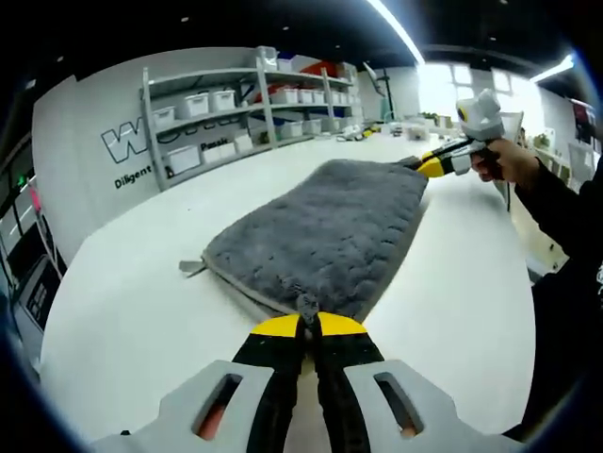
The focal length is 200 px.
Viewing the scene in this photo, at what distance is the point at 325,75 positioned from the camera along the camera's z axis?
2976 millimetres

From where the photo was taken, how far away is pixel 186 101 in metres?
1.50

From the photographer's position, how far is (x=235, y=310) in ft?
0.49

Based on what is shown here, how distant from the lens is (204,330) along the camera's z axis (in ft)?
0.43

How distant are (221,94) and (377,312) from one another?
2488 millimetres

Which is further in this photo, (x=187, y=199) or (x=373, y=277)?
(x=187, y=199)

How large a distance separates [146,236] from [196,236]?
174mm

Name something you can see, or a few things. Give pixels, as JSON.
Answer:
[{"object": "white table", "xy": [132, 283]}]

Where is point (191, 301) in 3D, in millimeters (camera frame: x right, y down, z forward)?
(-110, 73, 163)

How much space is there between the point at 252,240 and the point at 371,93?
6.22 meters

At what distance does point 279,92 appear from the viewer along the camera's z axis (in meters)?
2.60

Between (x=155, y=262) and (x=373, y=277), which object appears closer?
(x=373, y=277)

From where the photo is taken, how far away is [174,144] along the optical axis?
2.06m

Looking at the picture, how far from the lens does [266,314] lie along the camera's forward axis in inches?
5.66

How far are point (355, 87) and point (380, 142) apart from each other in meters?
4.52

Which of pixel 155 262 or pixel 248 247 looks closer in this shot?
pixel 248 247

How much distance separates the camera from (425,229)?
204 millimetres

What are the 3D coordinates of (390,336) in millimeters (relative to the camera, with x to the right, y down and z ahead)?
(56, 72, 109)
